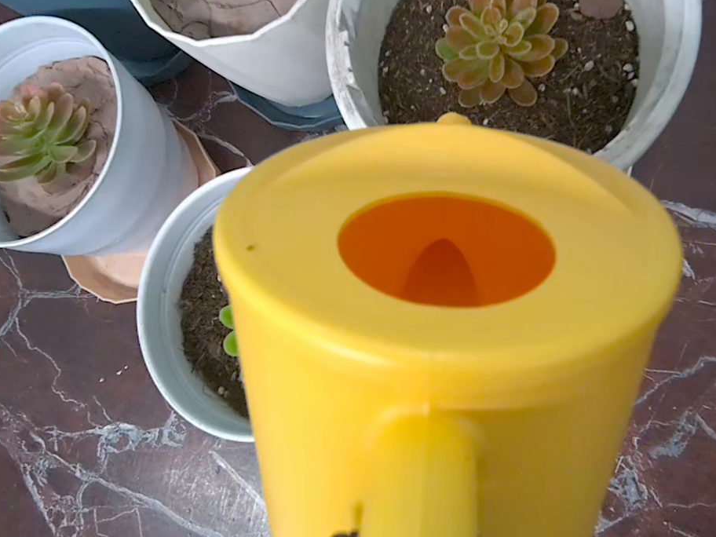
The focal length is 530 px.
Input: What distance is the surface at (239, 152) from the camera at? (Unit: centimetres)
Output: 42.0 centimetres
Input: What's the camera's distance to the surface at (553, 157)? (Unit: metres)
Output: 0.116 metres
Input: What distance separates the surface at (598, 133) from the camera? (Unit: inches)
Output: 10.2 inches
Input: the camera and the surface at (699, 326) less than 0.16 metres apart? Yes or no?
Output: no
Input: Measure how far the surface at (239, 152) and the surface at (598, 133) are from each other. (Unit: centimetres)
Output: 26.8 centimetres
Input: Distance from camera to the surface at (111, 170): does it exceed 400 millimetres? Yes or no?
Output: no
